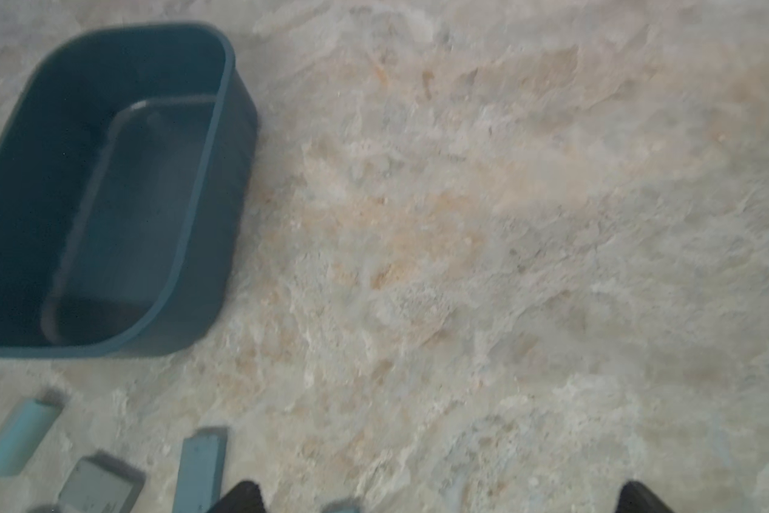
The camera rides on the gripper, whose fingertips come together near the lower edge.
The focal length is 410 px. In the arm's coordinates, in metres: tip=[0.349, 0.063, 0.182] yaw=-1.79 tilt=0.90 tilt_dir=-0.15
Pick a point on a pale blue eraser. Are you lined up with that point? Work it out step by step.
Pale blue eraser: pixel (30, 419)
Where the gripper would land if lowered vertically: (465, 486)
Error right in the image ≈ -0.290 m
Error up in the image ≈ 0.033 m
Image right, in the arm's axes = (cos(yaw), sin(yaw)) = (cos(-1.79), sin(-1.79)) = (-0.217, -0.976)
Image up, in the arm's axes = (-sin(yaw), cos(yaw)) = (0.976, -0.217)
Move = error right × image right + error up × image up = -0.290 × (-0.217, -0.976) + 0.033 × (0.976, -0.217) = (0.095, 0.276) m
Target = tip + move = (0.349, 0.063) + (0.095, 0.276) = (0.444, 0.339) m
Distance to move = √(0.095² + 0.276²) = 0.292 m
Lined up (within 0.02 m)? 0.292 ≥ 0.02, so no
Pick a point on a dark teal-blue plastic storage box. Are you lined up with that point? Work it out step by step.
Dark teal-blue plastic storage box: pixel (87, 263)
Where the gripper would land if lowered vertically: (465, 486)
Error right in the image ≈ -0.297 m
Error up in the image ≈ 0.144 m
Image right, in the arm's axes = (cos(yaw), sin(yaw)) = (cos(-1.79), sin(-1.79)) = (-0.217, -0.976)
Image up, in the arm's axes = (-sin(yaw), cos(yaw)) = (0.976, -0.217)
Move = error right × image right + error up × image up = -0.297 × (-0.217, -0.976) + 0.144 × (0.976, -0.217) = (0.205, 0.259) m
Target = tip + move = (0.349, 0.063) + (0.205, 0.259) = (0.554, 0.322) m
Distance to move = √(0.205² + 0.259²) = 0.330 m
Lined up (within 0.02 m)? 0.330 ≥ 0.02, so no
